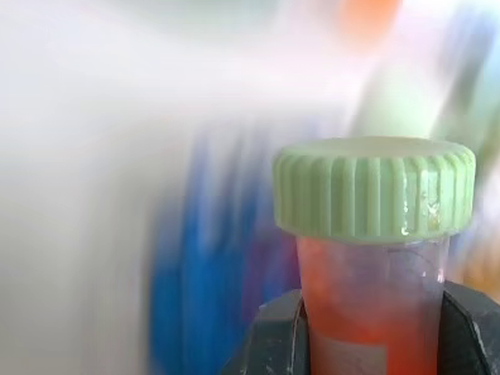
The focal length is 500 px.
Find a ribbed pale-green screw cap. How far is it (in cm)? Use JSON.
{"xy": [370, 190], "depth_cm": 7.1}
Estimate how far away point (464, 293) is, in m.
0.087
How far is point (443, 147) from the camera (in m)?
0.084
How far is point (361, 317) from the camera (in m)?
0.079
